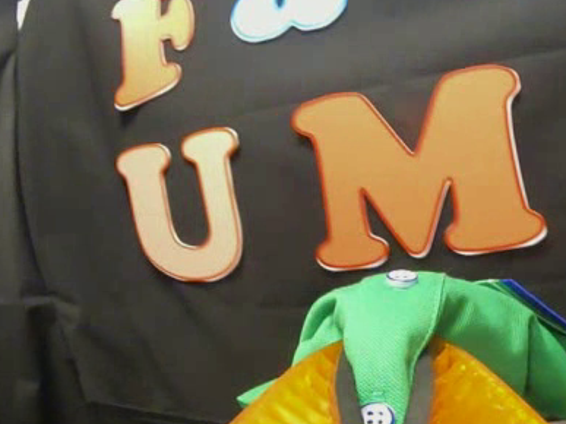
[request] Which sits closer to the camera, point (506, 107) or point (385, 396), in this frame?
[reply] Point (385, 396).
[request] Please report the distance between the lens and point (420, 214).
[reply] ~29.1 in.
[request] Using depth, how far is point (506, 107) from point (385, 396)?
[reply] ~27.4 in.
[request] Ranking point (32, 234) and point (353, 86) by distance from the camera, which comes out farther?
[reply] Point (32, 234).
